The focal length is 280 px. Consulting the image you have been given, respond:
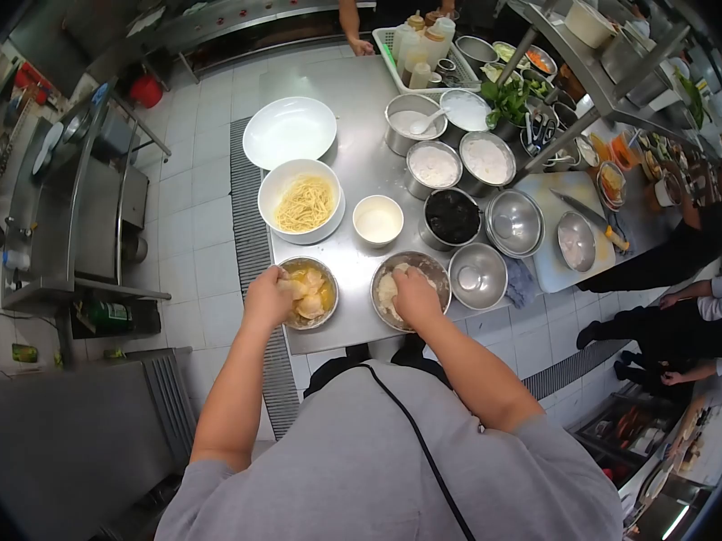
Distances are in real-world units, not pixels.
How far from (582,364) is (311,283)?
6.939 ft

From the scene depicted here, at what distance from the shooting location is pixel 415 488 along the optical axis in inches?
7.85

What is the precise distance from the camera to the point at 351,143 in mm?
720

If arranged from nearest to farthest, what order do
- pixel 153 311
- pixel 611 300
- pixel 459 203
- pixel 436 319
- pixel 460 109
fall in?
pixel 436 319 < pixel 459 203 < pixel 460 109 < pixel 153 311 < pixel 611 300

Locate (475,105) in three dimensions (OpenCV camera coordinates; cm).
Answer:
(32.6, -46.5, 63.8)

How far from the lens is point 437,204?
597 mm

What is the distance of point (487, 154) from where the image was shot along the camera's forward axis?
2.155 feet

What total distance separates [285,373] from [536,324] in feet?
5.07

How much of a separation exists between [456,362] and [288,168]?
56.4 centimetres

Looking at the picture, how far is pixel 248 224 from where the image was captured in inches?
59.52

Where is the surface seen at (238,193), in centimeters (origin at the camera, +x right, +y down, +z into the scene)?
(-75.5, -47.5, 154.7)

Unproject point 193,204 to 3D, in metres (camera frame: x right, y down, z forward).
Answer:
(-1.093, -0.430, 1.537)

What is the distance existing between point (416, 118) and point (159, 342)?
5.831 ft

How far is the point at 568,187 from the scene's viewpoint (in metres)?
0.69

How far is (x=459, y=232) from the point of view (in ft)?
1.94

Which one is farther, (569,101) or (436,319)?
(569,101)

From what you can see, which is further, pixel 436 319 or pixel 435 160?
pixel 435 160

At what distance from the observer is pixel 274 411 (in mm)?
1360

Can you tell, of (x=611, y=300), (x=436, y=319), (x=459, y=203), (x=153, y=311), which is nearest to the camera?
(x=436, y=319)

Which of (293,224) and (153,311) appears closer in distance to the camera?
(293,224)

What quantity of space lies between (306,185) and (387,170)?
8.84 inches

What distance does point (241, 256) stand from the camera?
1.50 meters

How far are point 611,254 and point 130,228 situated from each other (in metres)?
2.46
